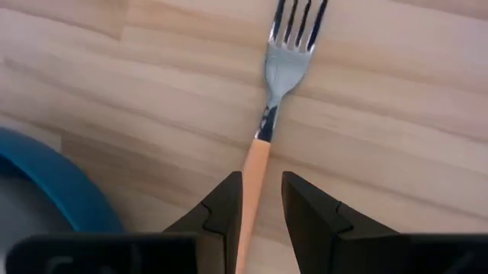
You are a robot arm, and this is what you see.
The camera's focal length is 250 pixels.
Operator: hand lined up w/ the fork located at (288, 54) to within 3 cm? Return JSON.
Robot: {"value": false}
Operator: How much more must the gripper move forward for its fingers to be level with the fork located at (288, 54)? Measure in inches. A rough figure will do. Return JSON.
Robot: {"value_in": 2}
